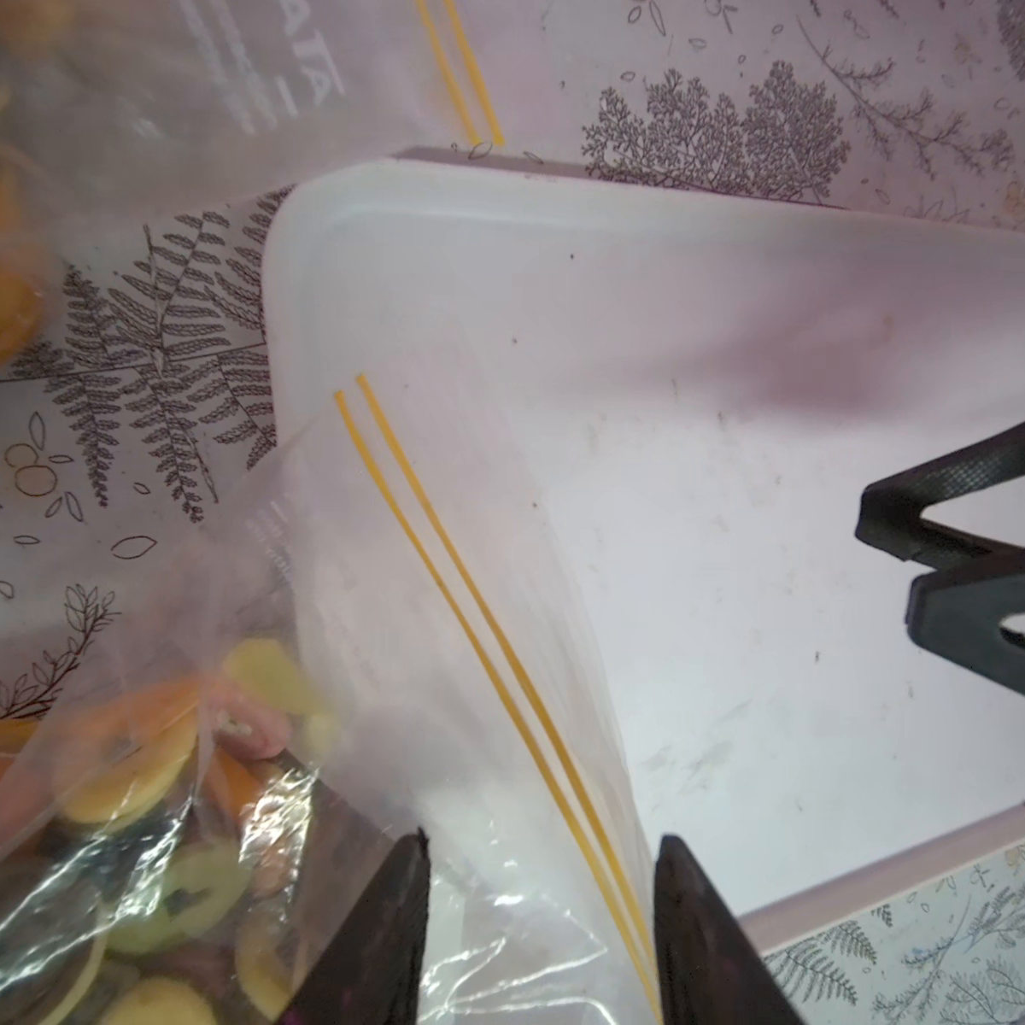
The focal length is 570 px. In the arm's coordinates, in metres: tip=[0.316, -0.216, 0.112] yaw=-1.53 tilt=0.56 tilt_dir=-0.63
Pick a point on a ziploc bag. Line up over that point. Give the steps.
Ziploc bag: at (84, 916)
Spot straight below the gripper: (439, 687)
Gap right in the picture ≈ -0.081 m
Gap up in the picture ≈ -0.023 m
Picture right, in the arm's axes = (cos(yaw), sin(yaw)) = (cos(-1.53), sin(-1.53)) = (0.041, -0.999)
Picture up, in the arm's axes = (-sin(yaw), cos(yaw)) = (0.999, 0.041)
Move = gap right × picture right + gap up × picture up = -0.081 × (0.041, -0.999) + (-0.023) × (0.999, 0.041) = (-0.026, 0.080) m
Target = tip + move = (0.316, -0.216) + (-0.026, 0.080) = (0.290, -0.136) m
Length of the move = √((-0.026)² + 0.080²) = 0.084 m
Lined up before moving (within 0.02 m)? 0.084 ≥ 0.02, so no
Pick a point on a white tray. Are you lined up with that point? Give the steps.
White tray: at (734, 357)
Spot straight below the gripper: (439, 687)
Gap right in the picture ≈ 0.111 m
Gap up in the picture ≈ 0.107 m
Picture right, in the arm's axes = (cos(yaw), sin(yaw)) = (cos(-1.53), sin(-1.53)) = (0.041, -0.999)
Picture up, in the arm's axes = (-sin(yaw), cos(yaw)) = (0.999, 0.041)
Move = gap right × picture right + gap up × picture up = 0.111 × (0.041, -0.999) + 0.107 × (0.999, 0.041) = (0.111, -0.107) m
Target = tip + move = (0.316, -0.216) + (0.111, -0.107) = (0.427, -0.323) m
Length of the move = √(0.111² + (-0.107)²) = 0.154 m
Lined up (within 0.02 m)? 0.154 ≥ 0.02, so no
